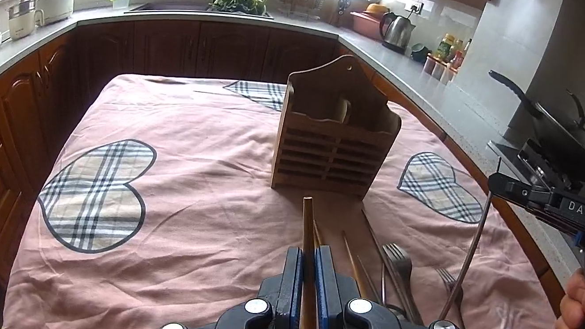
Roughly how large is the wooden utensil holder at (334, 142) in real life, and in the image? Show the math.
Actual span ≈ 19.2 cm
Edge pixels: (328, 192), (352, 55)
Span in pixels = √((352 − 328)² + (192 − 55)²) = 139 px
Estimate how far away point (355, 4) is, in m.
1.60
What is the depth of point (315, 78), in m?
0.34
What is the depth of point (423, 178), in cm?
49.4
